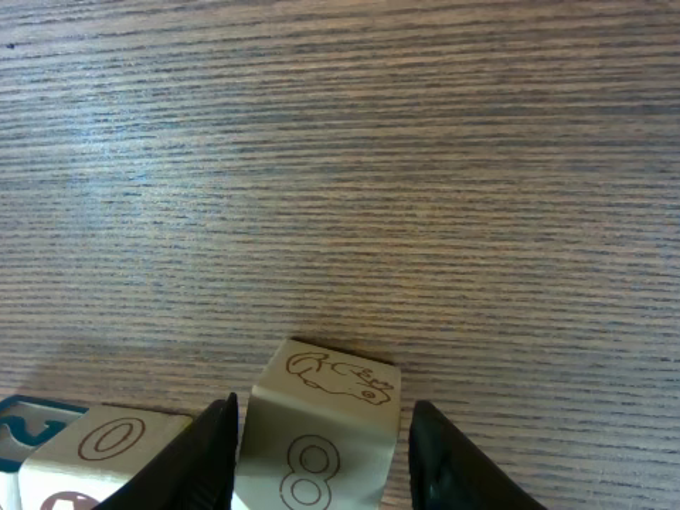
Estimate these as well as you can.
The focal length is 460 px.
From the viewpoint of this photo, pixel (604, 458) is 11 cm away.
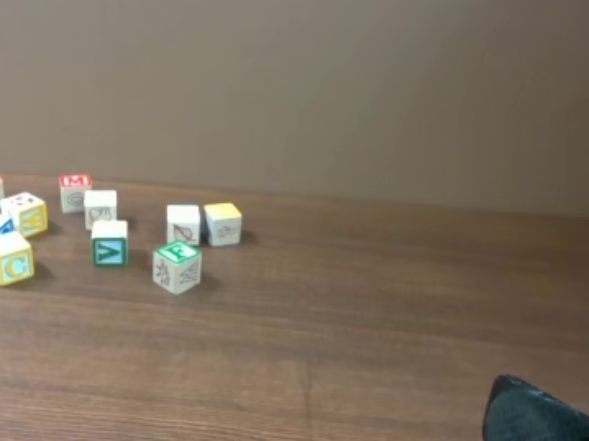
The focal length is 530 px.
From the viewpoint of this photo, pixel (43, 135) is 58 cm away.
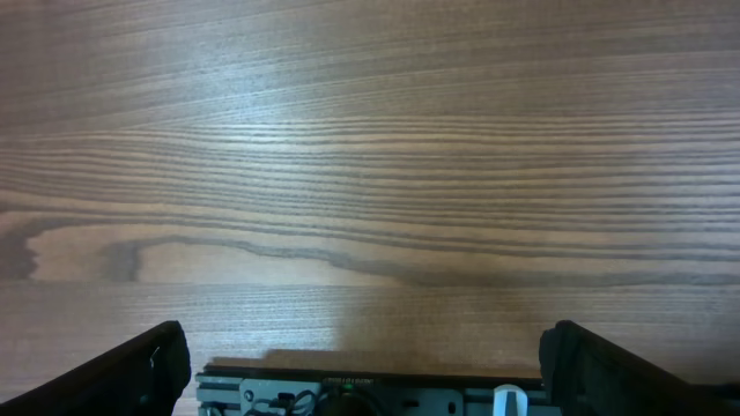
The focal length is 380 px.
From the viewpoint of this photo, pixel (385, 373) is 34 cm away.
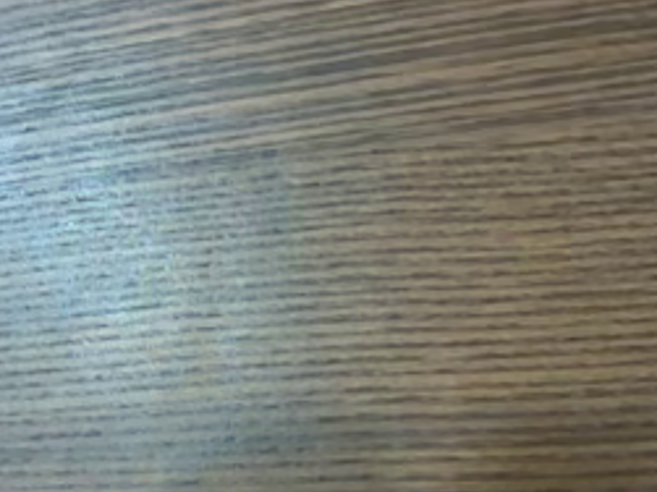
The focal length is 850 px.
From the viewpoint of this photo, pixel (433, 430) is 13 cm away.
